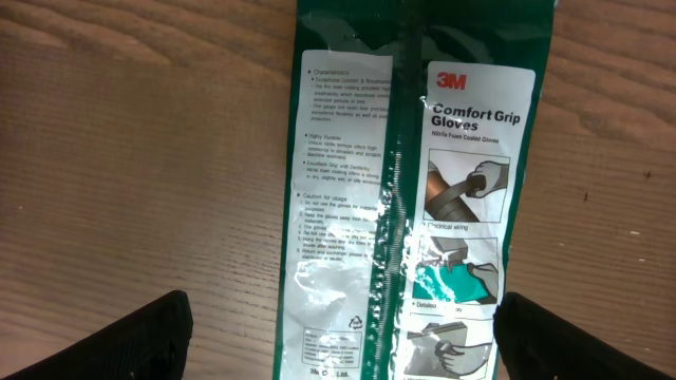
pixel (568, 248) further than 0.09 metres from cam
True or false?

True.

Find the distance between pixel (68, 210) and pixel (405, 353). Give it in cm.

22.0 centimetres.

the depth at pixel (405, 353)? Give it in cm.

19.9 centimetres.

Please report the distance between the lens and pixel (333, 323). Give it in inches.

7.9 inches.

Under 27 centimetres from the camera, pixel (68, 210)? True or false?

True.

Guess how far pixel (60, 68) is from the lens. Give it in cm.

19.7 centimetres.

